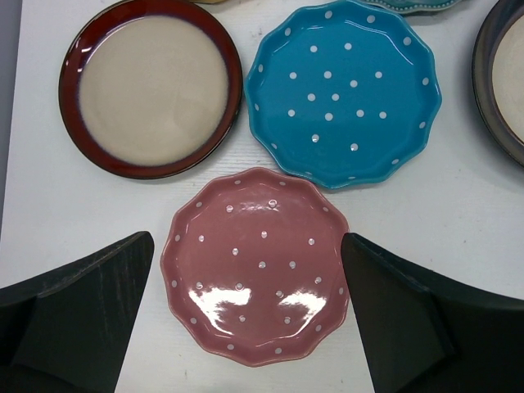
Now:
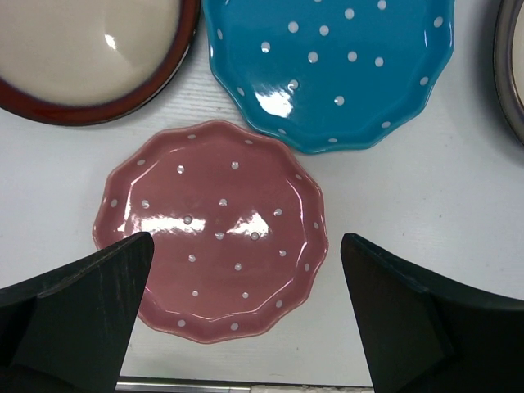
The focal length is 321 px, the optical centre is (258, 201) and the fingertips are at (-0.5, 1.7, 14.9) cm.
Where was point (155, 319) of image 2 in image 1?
[207, 342]
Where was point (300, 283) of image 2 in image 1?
[336, 307]
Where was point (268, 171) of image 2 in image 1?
[300, 206]
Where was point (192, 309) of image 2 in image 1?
[240, 334]
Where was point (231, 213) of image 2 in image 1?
[271, 244]
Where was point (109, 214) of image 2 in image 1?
[173, 247]
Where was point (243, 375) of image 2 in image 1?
out of view
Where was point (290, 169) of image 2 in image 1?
[318, 203]
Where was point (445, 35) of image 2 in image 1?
[433, 90]
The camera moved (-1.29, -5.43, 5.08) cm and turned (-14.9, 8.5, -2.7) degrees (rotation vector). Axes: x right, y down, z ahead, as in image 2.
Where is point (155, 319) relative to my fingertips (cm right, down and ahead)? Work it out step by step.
In image 1: (207, 342)
Lens distortion: small
Without the rotation = (207, 342) rotated by (14.9, -8.5, 2.7) degrees = (158, 250)
Disparity in y = 250 - 319 = -69 px
Pixels from centre = 250 - 201 = 49 px
Depth = (focal length * move down - pixels from centre * move ahead) / disparity = (321 * (-5.43) - 49 * 5.08) / (-69) = (-1743.03 - 248.92) / (-69) = -1991.95 / (-69) = 28.9 cm
Right of the camera ~ -9.4 cm
Down from the camera ~ 10.7 cm
From the fingertips = (right, down, depth) - fingertips = (-9.4, 10.7, 28.9) - (-0.5, 1.7, 14.9) = (-8.9, 9.0, 14.0) cm
Would closing now pinch that exact spot? no
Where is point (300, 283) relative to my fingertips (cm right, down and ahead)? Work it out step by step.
In image 1: (336, 307)
Lens distortion: small
Without the rotation = (336, 307) rotated by (14.9, -8.5, 2.7) degrees = (281, 221)
Disparity in y = 221 - 283 = -62 px
Pixels from centre = 221 - 201 = 20 px
Depth = (focal length * move down - pixels from centre * move ahead) / disparity = (321 * (-5.43) - 20 * 5.08) / (-62) = (-1743.03 - 101.6) / (-62) = -1844.63 / (-62) = 29.8 cm
Right of the camera = (x - centre x) * depth / focal length = (300 - 258) * 29.8 / 321 = 3.9 cm
Down from the camera = (y - centre y) * depth / focal length = (283 - 201) * 29.8 / 321 = 7.6 cm
From the fingertips = (right, down, depth) - fingertips = (3.9, 7.6, 29.8) - (-0.5, 1.7, 14.9) = (4.4, 5.9, 14.9) cm
Would closing now pinch that exact spot? no
